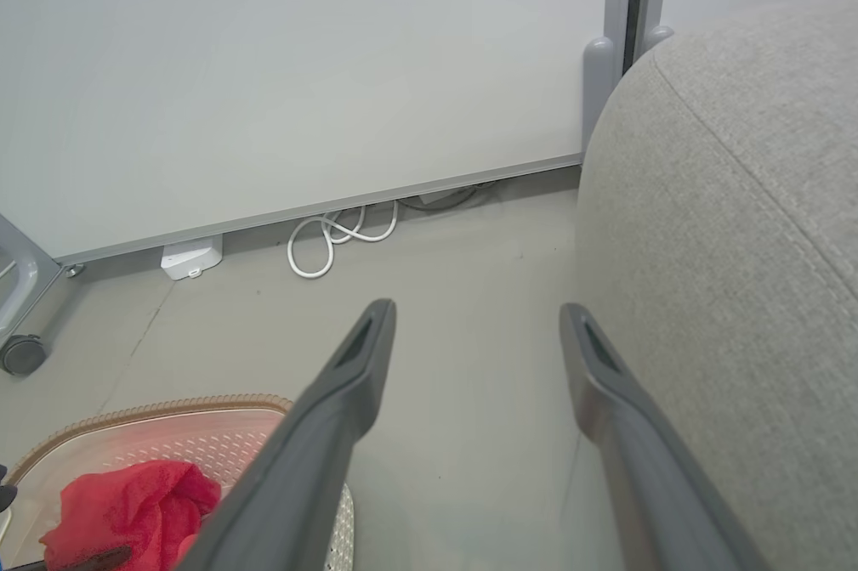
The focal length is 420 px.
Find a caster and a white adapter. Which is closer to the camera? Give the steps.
Caster: pixel (20, 356), depth ≈ 60.3 cm
White adapter: pixel (191, 254), depth ≈ 70.7 cm
Comparison: 60.3 < 70.7
Closer: caster
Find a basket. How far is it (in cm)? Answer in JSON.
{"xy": [196, 414], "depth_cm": 35.5}
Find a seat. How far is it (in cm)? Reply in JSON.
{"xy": [791, 245], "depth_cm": 14.3}
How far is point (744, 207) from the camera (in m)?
0.163
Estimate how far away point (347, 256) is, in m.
0.691
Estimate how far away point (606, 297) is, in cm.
28.9
